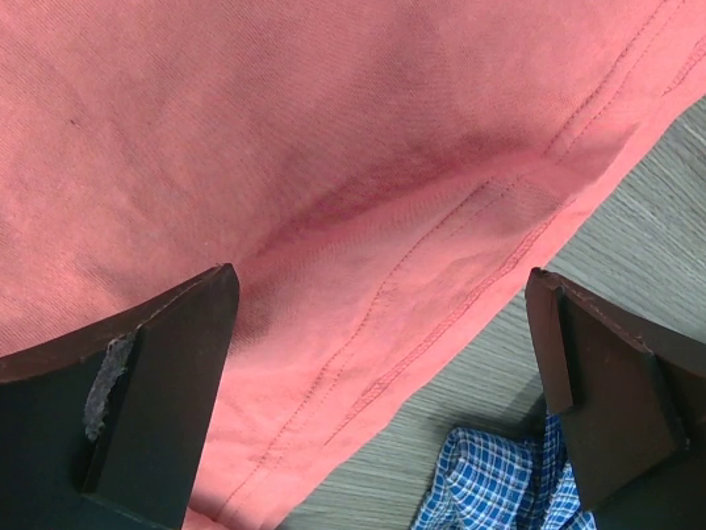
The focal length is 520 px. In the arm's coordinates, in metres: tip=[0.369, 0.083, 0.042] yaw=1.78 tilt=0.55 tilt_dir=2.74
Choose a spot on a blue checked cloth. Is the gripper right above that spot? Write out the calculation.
Blue checked cloth: pixel (500, 488)
Spot straight below the gripper: (359, 247)
Error right in the picture ≈ 0.054 m
Error up in the picture ≈ -0.114 m
Picture right, in the arm's axes = (cos(yaw), sin(yaw)) = (cos(1.78), sin(1.78)) = (-0.208, 0.978)
Picture up, in the arm's axes = (-sin(yaw), cos(yaw)) = (-0.978, -0.208)
Move = error right × picture right + error up × picture up = 0.054 × (-0.208, 0.978) + (-0.114) × (-0.978, -0.208) = (0.100, 0.077) m
New position = tip + move = (0.369, 0.083) + (0.100, 0.077) = (0.469, 0.160) m
Length of the move = √(0.100² + 0.077²) = 0.126 m
Lined up (within 0.02 m)? 0.126 ≥ 0.02, so no
